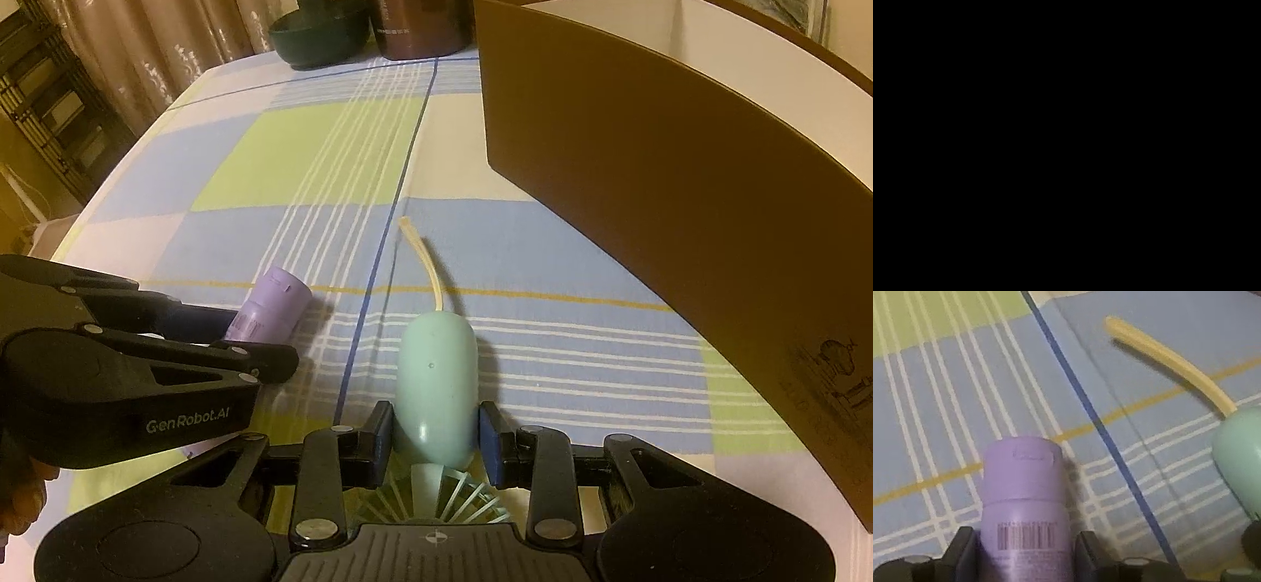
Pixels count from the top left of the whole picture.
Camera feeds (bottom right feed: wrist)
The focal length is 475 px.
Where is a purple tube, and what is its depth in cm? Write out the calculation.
Pixel: (1023, 512)
Edge pixels: (982, 551), (1072, 551)
Size in pixels = 1072 - 982 = 90 px
Actual size: about 2.7 cm
Distance = focal length * actual size / size in pixels = 475 * 2.7 / 90 = 14.2 cm
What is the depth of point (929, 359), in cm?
21.3
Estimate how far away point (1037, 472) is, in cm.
15.0
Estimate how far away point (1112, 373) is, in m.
0.208
